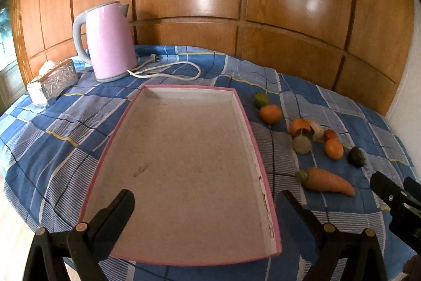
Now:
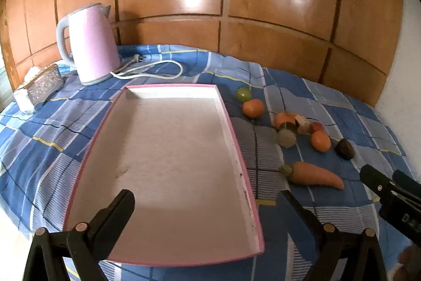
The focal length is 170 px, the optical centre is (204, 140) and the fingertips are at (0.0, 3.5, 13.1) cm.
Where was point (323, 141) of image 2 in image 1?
[336, 149]
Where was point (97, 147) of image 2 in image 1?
[115, 143]
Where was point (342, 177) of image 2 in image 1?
[353, 184]
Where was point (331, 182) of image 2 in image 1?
[343, 189]
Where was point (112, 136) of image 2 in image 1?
[131, 133]
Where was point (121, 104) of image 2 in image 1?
[140, 102]
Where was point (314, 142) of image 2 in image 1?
[328, 149]
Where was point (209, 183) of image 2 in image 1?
[228, 185]
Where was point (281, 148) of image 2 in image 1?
[296, 154]
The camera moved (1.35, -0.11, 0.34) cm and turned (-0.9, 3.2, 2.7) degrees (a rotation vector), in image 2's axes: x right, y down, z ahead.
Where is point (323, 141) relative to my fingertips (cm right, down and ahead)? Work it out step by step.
Match in image 1: (336, 149)
Lens distortion: too large to triangulate
Estimated depth ≈ 23.5 cm
Right of the camera ≈ 19.9 cm
Down from the camera ≈ 0.2 cm
Offset = (right, down, depth) - fingertips = (19.9, 0.2, 23.5) - (0.0, 3.5, 13.1) = (19.9, -3.3, 10.4) cm
Between the fingers? no
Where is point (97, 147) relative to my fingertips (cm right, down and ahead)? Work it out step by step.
Match in image 1: (115, 143)
Lens distortion: too large to triangulate
Estimated depth ≈ 19.6 cm
Right of the camera ≈ -14.5 cm
Down from the camera ≈ 0.9 cm
Offset = (right, down, depth) - fingertips = (-14.5, 0.9, 19.6) - (0.0, 3.5, 13.1) = (-14.5, -2.6, 6.5) cm
Between the fingers? no
